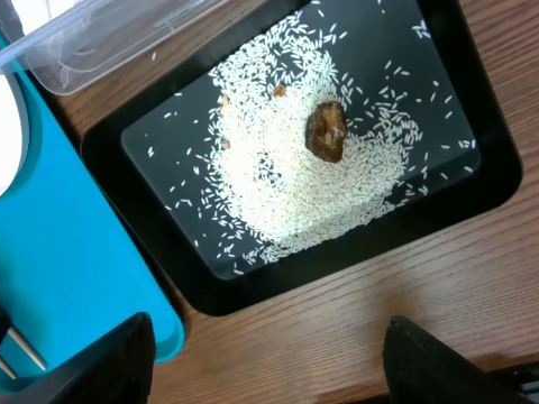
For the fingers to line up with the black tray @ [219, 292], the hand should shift 1.8in to the left.
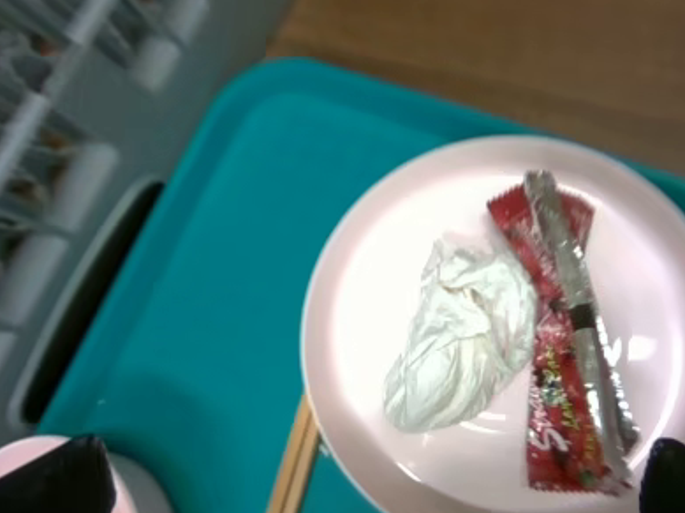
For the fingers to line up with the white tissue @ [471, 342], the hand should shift 1.7in to the right.
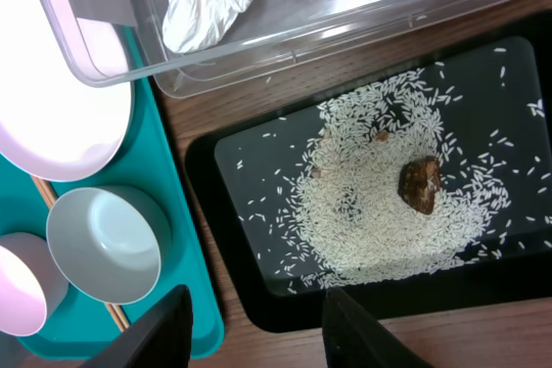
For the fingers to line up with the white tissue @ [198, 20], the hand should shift 1.6in to the left.
